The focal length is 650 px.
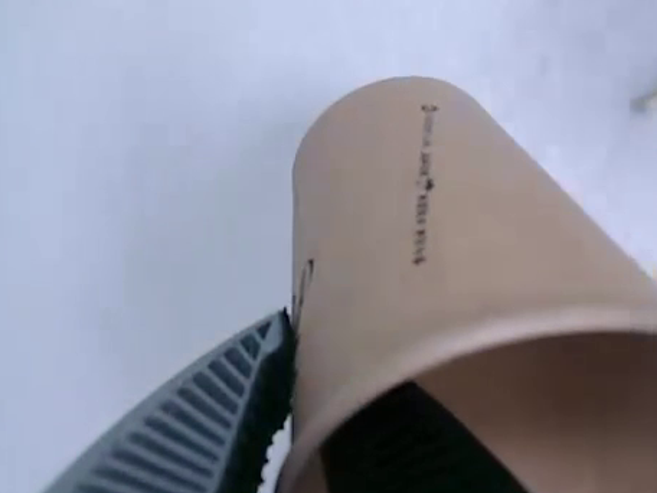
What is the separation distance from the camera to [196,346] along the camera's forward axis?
284 mm

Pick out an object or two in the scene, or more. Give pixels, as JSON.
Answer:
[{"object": "paper cup", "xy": [489, 260]}]

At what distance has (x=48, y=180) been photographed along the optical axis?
30.3cm

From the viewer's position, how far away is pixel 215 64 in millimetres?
259

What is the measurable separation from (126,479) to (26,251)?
25.5 centimetres

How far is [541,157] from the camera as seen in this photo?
8.60 inches

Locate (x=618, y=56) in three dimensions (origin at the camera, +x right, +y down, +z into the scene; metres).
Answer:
(0.090, -0.059, 0.204)

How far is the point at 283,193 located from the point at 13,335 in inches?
6.61

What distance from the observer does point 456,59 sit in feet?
0.73

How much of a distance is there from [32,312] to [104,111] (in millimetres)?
108

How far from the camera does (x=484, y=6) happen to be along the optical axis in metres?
0.22

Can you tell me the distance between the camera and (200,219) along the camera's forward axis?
0.897 ft

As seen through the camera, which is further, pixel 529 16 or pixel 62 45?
pixel 62 45

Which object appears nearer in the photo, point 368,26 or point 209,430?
point 209,430

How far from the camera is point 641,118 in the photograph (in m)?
0.20

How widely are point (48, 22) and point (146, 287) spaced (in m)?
0.13

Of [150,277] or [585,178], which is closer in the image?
[585,178]

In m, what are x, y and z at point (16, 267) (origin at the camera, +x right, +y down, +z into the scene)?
(-0.152, 0.010, 0.319)
